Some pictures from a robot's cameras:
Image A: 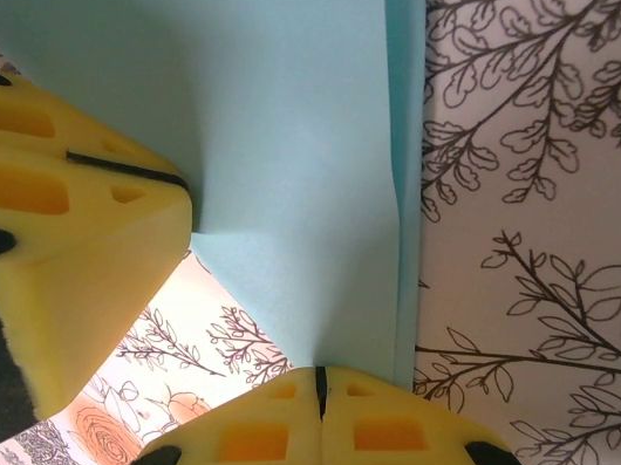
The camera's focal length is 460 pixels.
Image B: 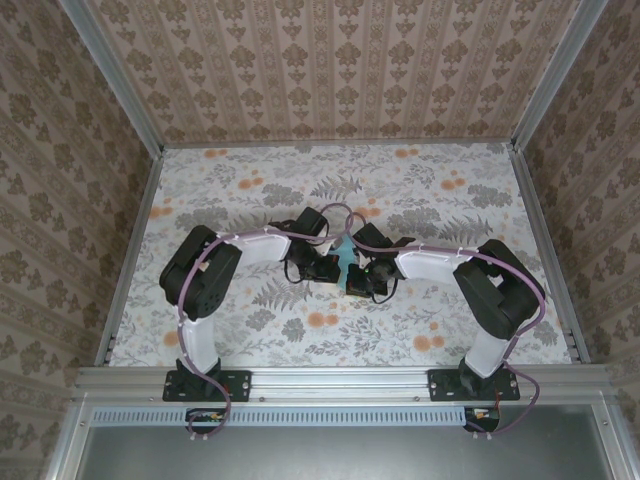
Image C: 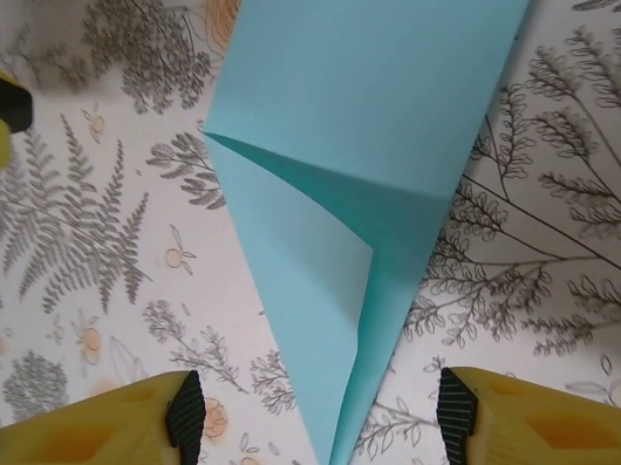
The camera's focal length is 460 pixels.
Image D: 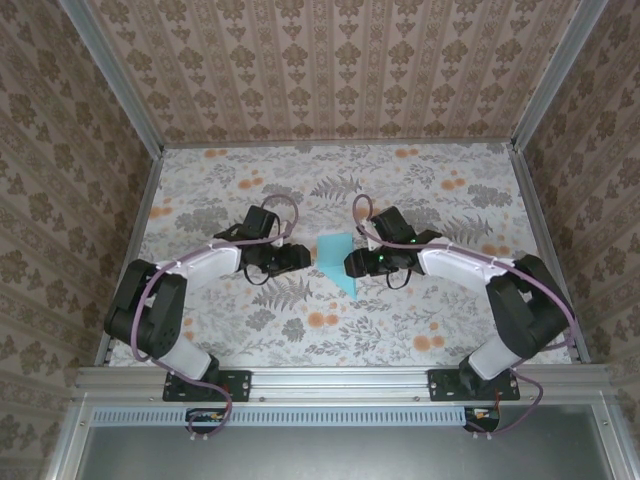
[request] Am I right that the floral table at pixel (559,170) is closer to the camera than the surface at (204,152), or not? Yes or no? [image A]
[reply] Yes
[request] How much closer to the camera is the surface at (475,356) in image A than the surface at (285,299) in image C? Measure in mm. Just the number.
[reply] 89
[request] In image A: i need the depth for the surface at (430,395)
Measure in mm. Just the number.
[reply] 84
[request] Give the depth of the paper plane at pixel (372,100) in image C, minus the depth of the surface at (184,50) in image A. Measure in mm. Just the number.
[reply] 72
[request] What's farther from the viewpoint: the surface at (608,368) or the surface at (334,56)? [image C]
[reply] surface at (334,56)
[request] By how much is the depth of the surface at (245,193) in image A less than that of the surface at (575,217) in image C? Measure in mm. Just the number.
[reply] 40
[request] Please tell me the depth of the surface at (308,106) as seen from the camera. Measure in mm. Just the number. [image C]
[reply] 156
